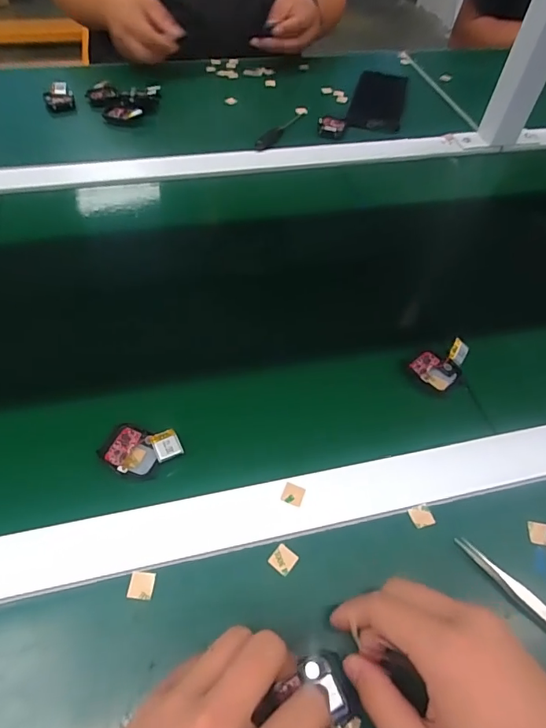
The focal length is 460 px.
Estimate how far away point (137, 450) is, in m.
0.334
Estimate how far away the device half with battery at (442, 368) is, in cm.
40.9
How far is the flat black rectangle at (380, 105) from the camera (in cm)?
70.0
